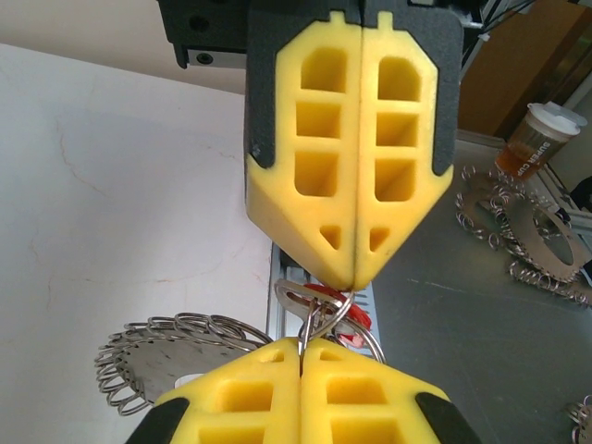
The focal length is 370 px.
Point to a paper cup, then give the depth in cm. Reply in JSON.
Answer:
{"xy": [538, 139], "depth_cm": 65.1}

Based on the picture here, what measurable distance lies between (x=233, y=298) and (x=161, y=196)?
0.178 m

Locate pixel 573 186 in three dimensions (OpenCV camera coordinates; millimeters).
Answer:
(1655, -209, 2147)

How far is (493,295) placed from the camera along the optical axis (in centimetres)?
49.8

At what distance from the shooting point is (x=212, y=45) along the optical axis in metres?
0.115

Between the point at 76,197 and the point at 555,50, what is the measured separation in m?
1.052

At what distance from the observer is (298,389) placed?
68mm

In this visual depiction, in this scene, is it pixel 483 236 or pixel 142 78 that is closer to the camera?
pixel 483 236

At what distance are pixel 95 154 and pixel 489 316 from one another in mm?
577

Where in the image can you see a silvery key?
[294,296]

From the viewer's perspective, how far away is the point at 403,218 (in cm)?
8.9

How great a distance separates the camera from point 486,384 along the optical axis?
1.334ft

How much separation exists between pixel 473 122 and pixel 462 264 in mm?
605

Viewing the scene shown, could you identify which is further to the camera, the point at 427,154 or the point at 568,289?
the point at 568,289

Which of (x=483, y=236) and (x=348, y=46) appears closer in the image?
(x=348, y=46)

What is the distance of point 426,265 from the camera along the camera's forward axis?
1.669 feet

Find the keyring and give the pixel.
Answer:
[323, 320]

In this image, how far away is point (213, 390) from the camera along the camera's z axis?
6.8 centimetres

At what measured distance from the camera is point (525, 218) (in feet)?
2.002

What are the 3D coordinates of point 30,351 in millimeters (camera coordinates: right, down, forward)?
(-240, 117, 325)
